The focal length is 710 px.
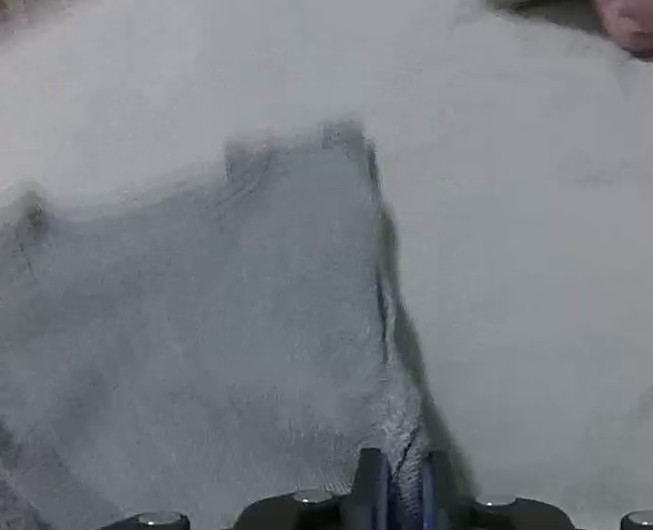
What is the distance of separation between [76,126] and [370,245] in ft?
1.19

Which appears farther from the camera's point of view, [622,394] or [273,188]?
[273,188]

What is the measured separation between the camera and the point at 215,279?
27.2 centimetres

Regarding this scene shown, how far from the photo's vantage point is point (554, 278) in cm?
21.7

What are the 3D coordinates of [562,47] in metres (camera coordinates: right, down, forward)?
(0.122, -0.116, 0.349)

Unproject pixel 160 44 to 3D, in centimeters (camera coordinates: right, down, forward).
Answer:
(-16.0, -20.8, 63.9)

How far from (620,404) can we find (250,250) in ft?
0.51

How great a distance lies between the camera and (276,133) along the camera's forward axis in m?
0.38

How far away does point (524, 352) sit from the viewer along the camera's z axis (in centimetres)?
19.7

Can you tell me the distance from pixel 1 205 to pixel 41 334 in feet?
0.78

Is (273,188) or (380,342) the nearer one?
(380,342)

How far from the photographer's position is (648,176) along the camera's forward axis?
24.0cm

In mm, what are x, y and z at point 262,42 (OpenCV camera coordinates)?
(-51, -169, 523)

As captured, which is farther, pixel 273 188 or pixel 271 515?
pixel 273 188

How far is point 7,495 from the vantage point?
0.650 feet

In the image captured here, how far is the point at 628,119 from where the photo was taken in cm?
27.4

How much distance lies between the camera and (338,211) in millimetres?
277

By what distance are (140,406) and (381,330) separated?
0.254 feet

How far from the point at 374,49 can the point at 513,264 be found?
0.24m

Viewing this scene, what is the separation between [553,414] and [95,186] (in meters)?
0.33

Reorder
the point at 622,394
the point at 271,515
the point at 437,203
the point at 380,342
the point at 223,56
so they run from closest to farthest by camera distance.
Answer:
1. the point at 271,515
2. the point at 622,394
3. the point at 380,342
4. the point at 437,203
5. the point at 223,56

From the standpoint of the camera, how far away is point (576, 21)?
372 millimetres

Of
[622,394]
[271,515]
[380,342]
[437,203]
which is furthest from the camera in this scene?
[437,203]
